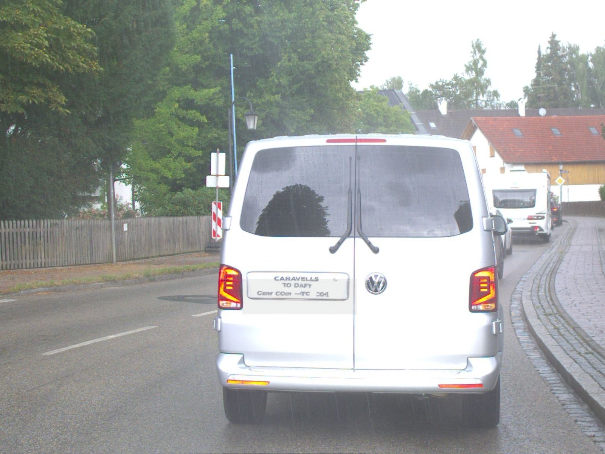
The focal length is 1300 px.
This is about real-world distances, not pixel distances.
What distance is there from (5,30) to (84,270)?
552 cm

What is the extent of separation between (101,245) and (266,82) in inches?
760

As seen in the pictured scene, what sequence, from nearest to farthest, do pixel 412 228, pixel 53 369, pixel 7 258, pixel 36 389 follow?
pixel 412 228, pixel 36 389, pixel 53 369, pixel 7 258

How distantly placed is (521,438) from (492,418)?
27 centimetres

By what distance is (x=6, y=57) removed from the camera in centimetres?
2401

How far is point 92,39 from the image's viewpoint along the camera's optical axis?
2533cm

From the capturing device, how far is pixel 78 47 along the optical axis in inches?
939

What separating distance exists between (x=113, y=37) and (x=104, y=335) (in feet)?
41.4

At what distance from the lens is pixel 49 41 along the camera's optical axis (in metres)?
22.5

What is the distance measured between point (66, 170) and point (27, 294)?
668cm

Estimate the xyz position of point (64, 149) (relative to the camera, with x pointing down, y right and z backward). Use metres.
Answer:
(-1.60, -4.94, -26.79)

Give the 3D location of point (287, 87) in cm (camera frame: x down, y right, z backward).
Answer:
(-476, -52, -4451)

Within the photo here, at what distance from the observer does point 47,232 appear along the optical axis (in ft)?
87.6

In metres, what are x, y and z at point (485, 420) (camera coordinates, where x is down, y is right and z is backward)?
(1.15, 1.10, -7.83)

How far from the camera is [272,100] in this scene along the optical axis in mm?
44003

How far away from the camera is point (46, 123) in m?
27.0

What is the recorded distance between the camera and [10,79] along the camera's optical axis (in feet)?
78.9

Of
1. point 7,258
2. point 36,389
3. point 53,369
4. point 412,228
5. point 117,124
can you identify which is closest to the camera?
point 412,228

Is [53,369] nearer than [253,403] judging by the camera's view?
No

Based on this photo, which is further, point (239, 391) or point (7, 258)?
point (7, 258)

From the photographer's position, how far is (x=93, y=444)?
8205 mm

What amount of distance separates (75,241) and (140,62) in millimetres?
4025

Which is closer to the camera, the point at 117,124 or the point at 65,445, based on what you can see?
the point at 65,445
